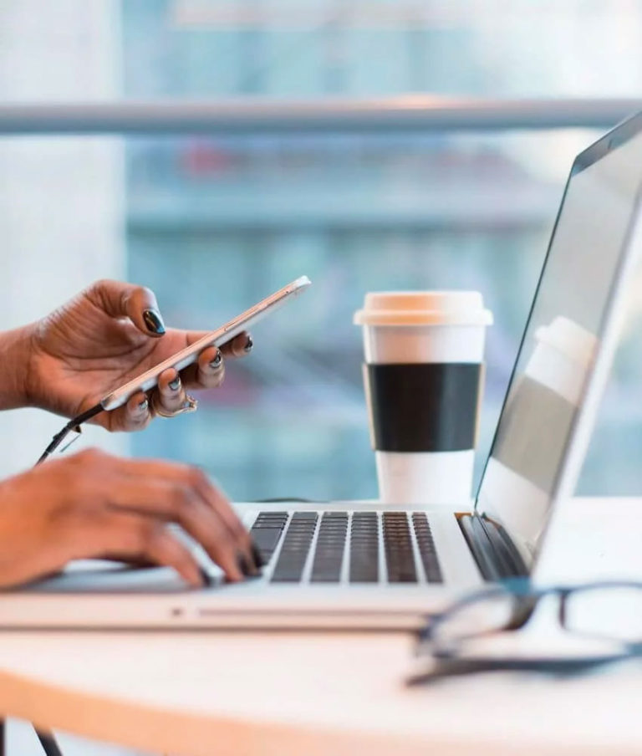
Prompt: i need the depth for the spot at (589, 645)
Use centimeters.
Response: About 62 centimeters from the camera.

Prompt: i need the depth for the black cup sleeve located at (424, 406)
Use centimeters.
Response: About 95 centimeters from the camera.

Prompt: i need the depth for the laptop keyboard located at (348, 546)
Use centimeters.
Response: About 72 centimeters from the camera.

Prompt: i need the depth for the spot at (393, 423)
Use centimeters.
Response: About 96 centimeters from the camera.

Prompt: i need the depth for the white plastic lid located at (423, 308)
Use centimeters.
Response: About 94 centimeters from the camera.

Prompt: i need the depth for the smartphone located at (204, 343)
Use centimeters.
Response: About 85 centimeters from the camera.

